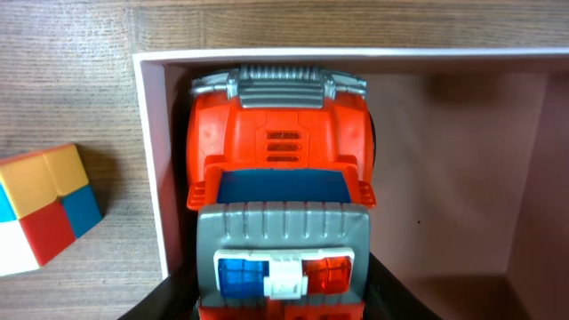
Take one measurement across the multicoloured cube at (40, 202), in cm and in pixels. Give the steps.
Actual size ≈ 5.1 cm
Edge pixels: (29, 153), (53, 257)
Apparent size = √((53 − 29)² + (257 − 153)²) = 107 px
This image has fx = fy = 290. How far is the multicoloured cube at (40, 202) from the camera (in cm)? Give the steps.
Distance from the camera = focal length × actual size ÷ apparent size = 290 × 5.1 ÷ 107 = 13.8 cm
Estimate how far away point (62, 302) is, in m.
0.190
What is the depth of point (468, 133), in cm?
17.1
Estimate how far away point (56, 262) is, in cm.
18.3
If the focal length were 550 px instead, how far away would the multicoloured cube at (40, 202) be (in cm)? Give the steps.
Distance from the camera = focal length × actual size ÷ apparent size = 550 × 5.1 ÷ 107 = 26.2 cm
